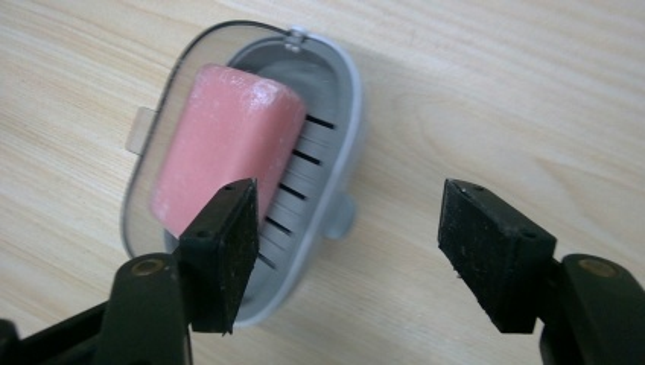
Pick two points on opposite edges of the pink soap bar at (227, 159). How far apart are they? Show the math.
True size ≈ 5.8 cm
Endpoints: (174, 139), (279, 179)
Apparent size = √((279 − 174)² + (179 − 139)²) = 112 px
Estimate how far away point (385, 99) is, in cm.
18.3
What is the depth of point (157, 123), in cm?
19.9
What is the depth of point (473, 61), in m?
0.177
